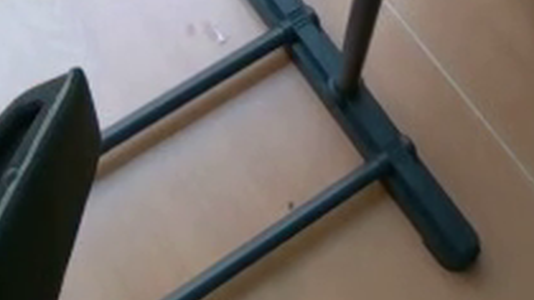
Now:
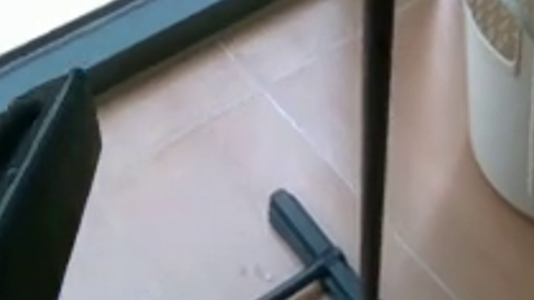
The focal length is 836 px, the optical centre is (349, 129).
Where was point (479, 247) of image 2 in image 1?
[486, 16]
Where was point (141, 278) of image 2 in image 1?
[58, 35]
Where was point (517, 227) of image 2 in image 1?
out of view
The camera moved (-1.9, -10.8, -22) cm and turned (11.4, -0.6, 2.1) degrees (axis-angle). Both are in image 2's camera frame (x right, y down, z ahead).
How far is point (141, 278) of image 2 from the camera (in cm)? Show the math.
Match in image 1: (58, 35)
Lens distortion: small
With the camera's turn undone = (58, 35) rotated by (-11.4, 0.6, -2.1) degrees = (68, 212)
Parallax in x = 68 - 141 = -73 px
Pixels from centre = 68 - 349 = -281 px
Depth = (focal length × move right - pixels from centre × move ahead) / parallax = (836 × (-1.9) - (-281) × (-22)) / (-73) = (-1588.4 - 6182) / (-73) = -7770.4 / (-73) = 106.4 cm
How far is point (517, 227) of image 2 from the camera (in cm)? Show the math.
Match in image 1: out of view, so can't triangulate
Depth ≈ 113.8 cm
